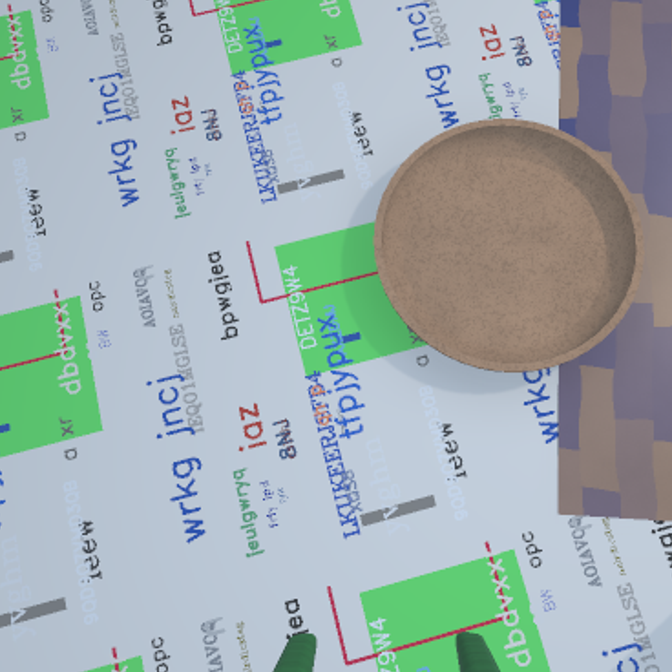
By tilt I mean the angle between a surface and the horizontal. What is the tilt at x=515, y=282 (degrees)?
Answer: 0°
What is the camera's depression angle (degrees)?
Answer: 75°
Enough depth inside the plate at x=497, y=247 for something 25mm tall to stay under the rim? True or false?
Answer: false
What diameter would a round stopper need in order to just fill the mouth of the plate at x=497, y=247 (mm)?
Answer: 145mm
